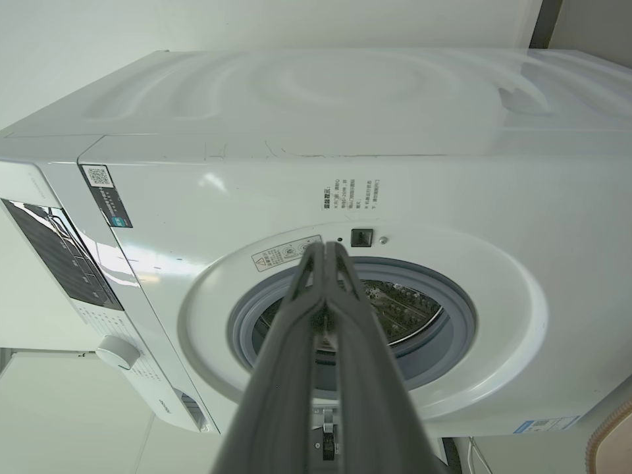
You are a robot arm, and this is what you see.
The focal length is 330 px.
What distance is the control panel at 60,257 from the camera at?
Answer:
0.347 m or so.
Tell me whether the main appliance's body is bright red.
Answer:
No, it's white.
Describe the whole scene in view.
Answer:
A white front-loading washing machine fills most of the view and appears turned on its side in the image, with its control panel and dial at the left. Its round door opening has a grey rim, and stickers and printed text are on the white front. A grey gripper extends up from the bottom of the photo in front of the opening.
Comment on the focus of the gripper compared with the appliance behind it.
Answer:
The gripper is blurry; the appliance is sharper.
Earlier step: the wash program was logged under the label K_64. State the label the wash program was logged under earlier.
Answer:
The wash program was logged under the label K_64.
